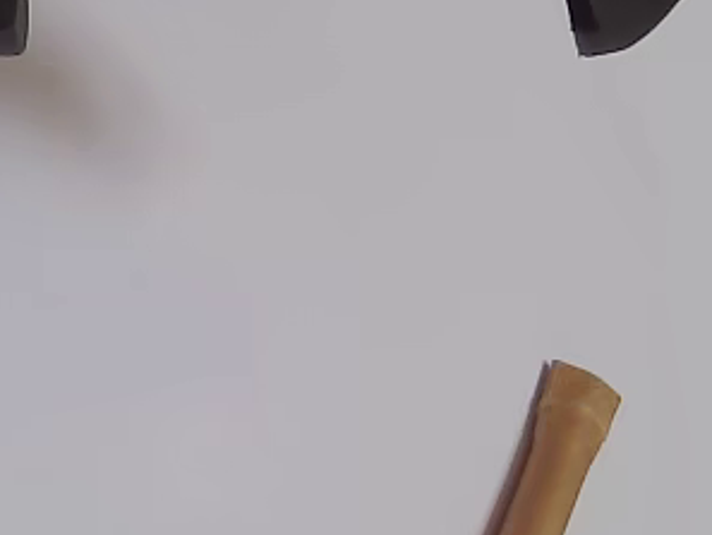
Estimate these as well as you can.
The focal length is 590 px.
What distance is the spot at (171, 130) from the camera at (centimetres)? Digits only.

16.9

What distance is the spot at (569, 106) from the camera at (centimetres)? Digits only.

28.4

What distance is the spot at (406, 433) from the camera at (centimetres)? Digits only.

20.5

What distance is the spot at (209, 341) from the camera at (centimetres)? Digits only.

16.7

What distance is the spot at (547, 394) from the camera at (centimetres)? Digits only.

24.0

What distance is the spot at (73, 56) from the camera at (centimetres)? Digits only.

15.4

